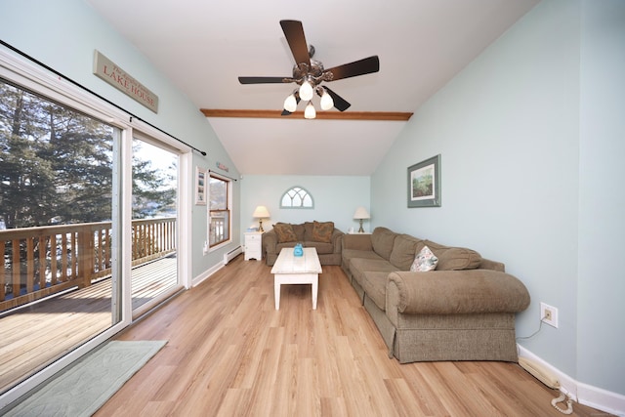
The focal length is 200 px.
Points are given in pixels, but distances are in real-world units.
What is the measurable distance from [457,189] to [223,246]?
389 cm

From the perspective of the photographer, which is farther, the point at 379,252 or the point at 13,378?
the point at 379,252

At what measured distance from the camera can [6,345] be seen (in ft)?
4.20

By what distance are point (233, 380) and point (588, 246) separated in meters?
2.30

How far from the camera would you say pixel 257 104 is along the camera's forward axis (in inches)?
116

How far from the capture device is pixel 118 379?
4.17ft

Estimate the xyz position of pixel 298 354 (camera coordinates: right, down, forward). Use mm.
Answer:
(-108, 1111, 1511)

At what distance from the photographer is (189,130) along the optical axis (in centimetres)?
280

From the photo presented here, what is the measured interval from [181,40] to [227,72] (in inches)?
19.3

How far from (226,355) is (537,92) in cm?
297

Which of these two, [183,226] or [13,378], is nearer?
[13,378]

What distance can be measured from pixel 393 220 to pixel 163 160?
12.1 feet

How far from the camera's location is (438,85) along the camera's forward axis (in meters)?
2.41

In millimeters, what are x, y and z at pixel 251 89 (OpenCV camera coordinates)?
(-786, -1534, 2547)

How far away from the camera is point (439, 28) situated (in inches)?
63.9

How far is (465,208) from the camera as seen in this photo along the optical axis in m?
2.04

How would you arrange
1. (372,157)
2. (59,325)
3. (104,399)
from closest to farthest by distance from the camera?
(104,399), (59,325), (372,157)

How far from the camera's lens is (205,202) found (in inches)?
125

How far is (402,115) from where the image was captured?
3174 mm

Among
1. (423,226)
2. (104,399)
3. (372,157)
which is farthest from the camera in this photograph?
(372,157)

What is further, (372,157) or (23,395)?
(372,157)

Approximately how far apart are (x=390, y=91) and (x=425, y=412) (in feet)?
10.0

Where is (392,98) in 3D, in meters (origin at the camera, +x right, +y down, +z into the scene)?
(1.10, -1.53, 2.74)
